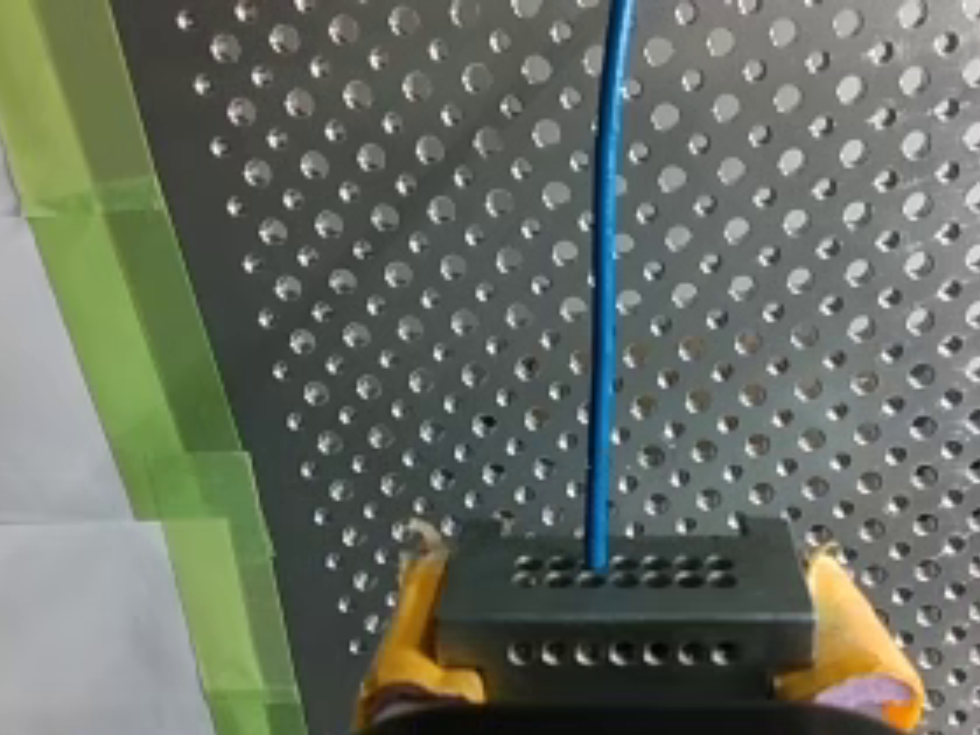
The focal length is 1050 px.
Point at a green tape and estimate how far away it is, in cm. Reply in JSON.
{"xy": [47, 50], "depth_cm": 34.9}
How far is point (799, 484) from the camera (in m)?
0.397
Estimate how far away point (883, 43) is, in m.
0.336
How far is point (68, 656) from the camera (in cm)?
44.8
